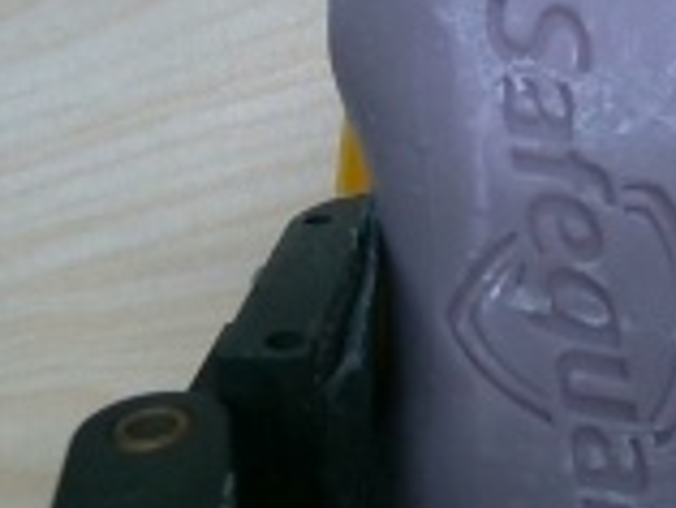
**Assess if pixel (475, 449) is at a larger distance from the camera than pixel (118, 178).
A: Yes B: No**
B

**How far from the camera would you say pixel (622, 393) is?
A: 2.2 cm B: 7.6 cm C: 1.2 cm D: 4.1 cm**
B

**Pixel (88, 389) is how far from the camera?
A: 21.3 cm B: 12.4 cm C: 7.2 cm**
A

**Estimate how far from the lens pixel (139, 148) is.
A: 5.4 cm B: 10.6 cm C: 21.0 cm**
C

**Pixel (307, 157) — depth?
A: 20.4 cm B: 11.2 cm**
A

**If you measured straight from pixel (277, 32) to pixel (475, 449) with a ruler, what would you get?
A: 14.3 cm B: 28.2 cm**
A

**What distance separates pixel (277, 32) from the camera?
A: 20.5 cm B: 11.0 cm C: 5.9 cm D: 38.1 cm**
A

